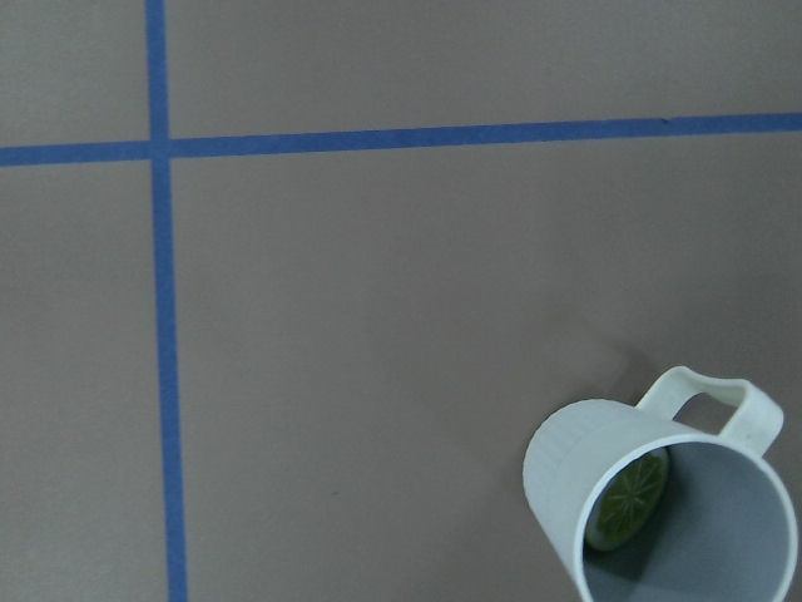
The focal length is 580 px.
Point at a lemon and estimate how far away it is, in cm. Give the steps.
Pixel: (629, 496)
Edges: (599, 550), (659, 452)
Span in pixels = √((659 − 599)² + (550 − 452)²) = 115 px
Physical span ≈ 5.6 cm
Depth = focal length × physical span ÷ span in pixels = 580 × 5.6 ÷ 115 = 28.2 cm
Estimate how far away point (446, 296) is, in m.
0.302
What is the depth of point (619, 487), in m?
0.281
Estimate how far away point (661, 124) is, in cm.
30.7
